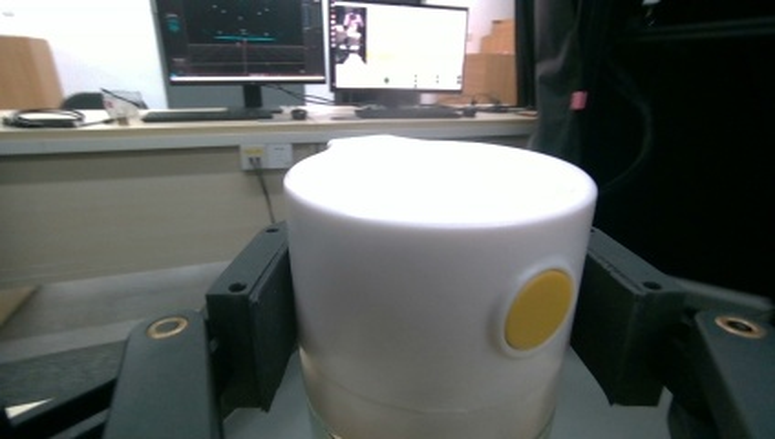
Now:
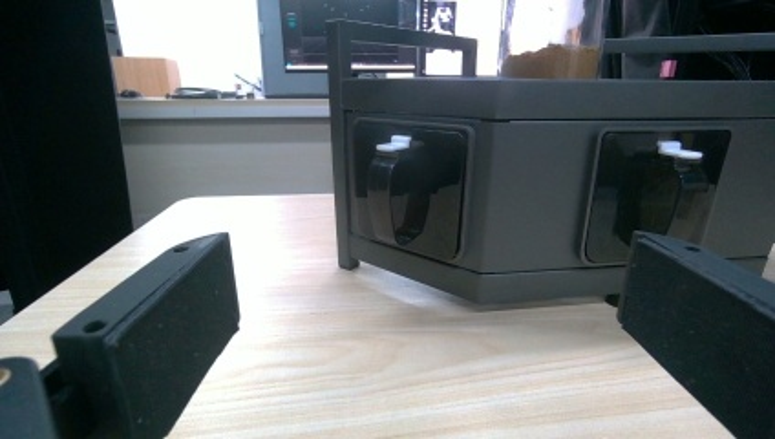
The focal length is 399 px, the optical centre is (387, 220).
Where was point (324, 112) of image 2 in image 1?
[221, 141]
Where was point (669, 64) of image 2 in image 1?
[580, 95]
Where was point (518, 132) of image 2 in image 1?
out of view
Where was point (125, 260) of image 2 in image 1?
out of view
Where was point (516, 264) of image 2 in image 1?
out of view
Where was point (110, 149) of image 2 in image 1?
out of view
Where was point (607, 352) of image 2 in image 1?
out of view
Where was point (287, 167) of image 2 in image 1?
[179, 204]
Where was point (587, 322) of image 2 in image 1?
out of view
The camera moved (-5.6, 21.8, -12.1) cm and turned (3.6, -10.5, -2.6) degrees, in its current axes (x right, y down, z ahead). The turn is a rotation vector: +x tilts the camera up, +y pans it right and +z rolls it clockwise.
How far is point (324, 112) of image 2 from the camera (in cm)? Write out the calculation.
In image 1: (221, 141)
Lens distortion: small
Without the rotation = (221, 141) rotated by (-3.6, 10.5, 2.6) degrees = (306, 165)
Parallax in y = 165 - 112 = 53 px
Pixels from centre = 165 - 220 = -55 px
Depth = (focal length * move down - pixels from centre * move ahead) / parallax = (399 * 21.8 - (-55) * (-12.1)) / 53 = (8698.2 - 665.5) / 53 = 8032.7 / 53 = 151.6 cm
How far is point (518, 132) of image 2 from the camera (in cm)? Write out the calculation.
In image 1: out of view, so can't triangulate
Depth by eye: about 20.0 cm
